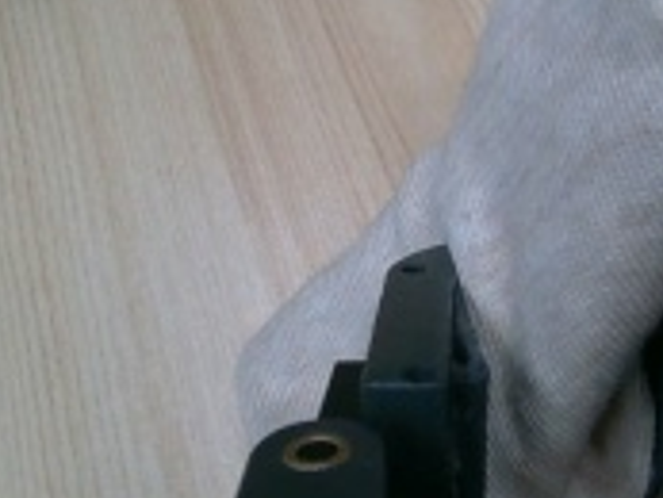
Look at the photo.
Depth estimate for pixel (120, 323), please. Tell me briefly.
The camera is 16.1 cm from pixel (120, 323).
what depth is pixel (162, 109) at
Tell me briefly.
About 18.0 cm.
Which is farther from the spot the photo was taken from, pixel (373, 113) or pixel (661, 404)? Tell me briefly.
Pixel (373, 113), it's more distant.
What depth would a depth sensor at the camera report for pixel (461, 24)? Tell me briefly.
Approximately 15.9 cm.
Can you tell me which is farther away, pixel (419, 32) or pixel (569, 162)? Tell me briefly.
Pixel (419, 32) is the more distant one.
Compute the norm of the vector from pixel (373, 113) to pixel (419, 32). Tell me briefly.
They're about 1.9 cm apart.
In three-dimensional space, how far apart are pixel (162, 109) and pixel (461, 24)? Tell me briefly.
Just about 6.4 cm.
